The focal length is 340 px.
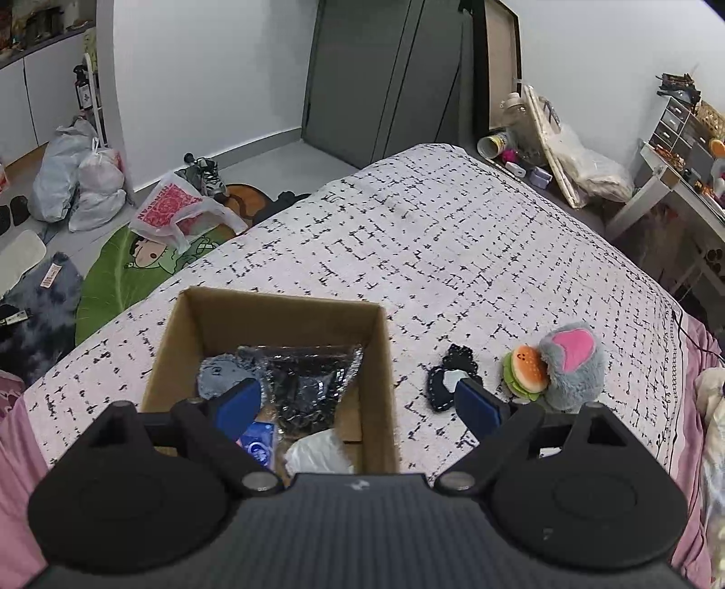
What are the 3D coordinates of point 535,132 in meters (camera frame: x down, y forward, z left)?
(-0.439, 0.706, -0.455)

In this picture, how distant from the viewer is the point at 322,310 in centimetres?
24.4

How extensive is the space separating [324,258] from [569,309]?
338 millimetres

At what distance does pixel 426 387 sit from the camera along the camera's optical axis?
310mm

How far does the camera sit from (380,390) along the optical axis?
215mm

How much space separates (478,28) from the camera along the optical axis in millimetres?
577

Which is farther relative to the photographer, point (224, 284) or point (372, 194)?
point (372, 194)

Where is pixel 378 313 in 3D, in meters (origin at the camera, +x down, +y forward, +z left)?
(0.008, 0.242, -0.014)

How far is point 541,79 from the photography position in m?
0.800

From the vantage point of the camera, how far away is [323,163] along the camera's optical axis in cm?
145.2

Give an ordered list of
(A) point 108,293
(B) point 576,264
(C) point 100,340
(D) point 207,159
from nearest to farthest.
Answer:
(C) point 100,340 → (B) point 576,264 → (A) point 108,293 → (D) point 207,159

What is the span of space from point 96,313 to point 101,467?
971 mm

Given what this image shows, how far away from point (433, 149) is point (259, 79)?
0.978m

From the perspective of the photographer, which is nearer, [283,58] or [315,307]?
[315,307]

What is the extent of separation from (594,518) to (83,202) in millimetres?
1397

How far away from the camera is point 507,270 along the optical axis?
0.437 meters

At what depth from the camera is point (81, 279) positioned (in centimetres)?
80.0

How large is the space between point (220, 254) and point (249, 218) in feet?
2.626

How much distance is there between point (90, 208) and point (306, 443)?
122.5cm

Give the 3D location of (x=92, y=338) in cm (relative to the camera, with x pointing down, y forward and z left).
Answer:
(3.7, 26.3, 27.0)

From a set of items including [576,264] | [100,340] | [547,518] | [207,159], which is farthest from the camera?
[207,159]

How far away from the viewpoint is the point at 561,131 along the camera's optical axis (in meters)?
0.699

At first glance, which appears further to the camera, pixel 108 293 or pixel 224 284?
pixel 108 293
